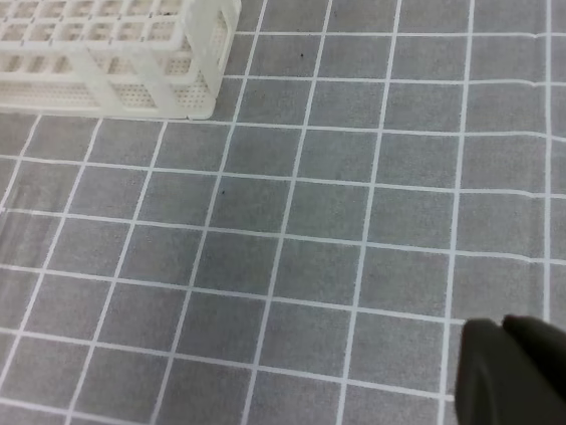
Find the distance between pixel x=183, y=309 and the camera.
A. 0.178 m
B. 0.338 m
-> B.
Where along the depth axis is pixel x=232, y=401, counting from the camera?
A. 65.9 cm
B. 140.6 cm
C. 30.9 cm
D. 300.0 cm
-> C.
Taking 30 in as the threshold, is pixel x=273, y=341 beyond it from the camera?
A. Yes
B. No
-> B.
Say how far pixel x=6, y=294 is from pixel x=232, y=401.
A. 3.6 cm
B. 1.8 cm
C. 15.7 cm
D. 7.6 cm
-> C.
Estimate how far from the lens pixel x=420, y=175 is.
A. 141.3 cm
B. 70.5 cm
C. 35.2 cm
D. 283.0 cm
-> C.
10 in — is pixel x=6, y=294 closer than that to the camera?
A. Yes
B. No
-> B.
